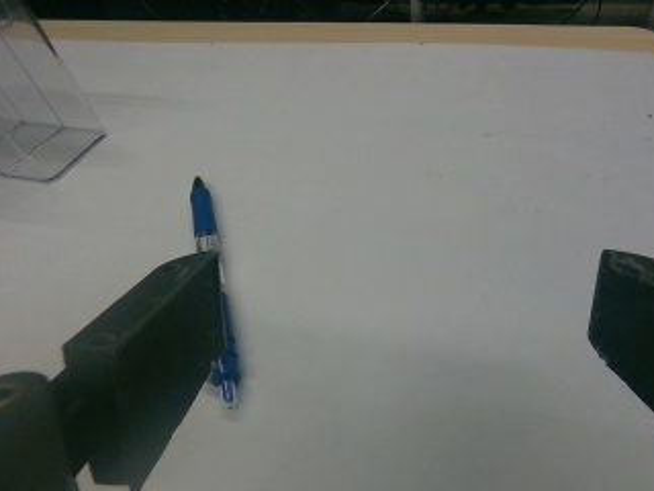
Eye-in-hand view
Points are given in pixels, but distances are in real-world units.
(1) what is distance between the spot at [644, 240] and the spot at [170, 121]
Answer in a sentence.
Solution: Going straight from the spot at [644, 240] to the spot at [170, 121] covers 31.2 centimeters.
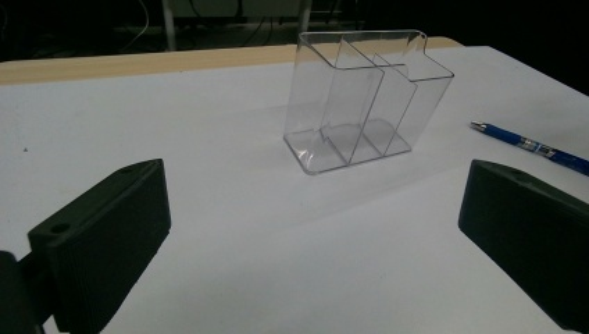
(2) what is distance between the spot at [303, 149] and the spot at [425, 184]
Answer in a sentence.
Solution: Going straight from the spot at [303, 149] to the spot at [425, 184] covers 11.9 centimeters.
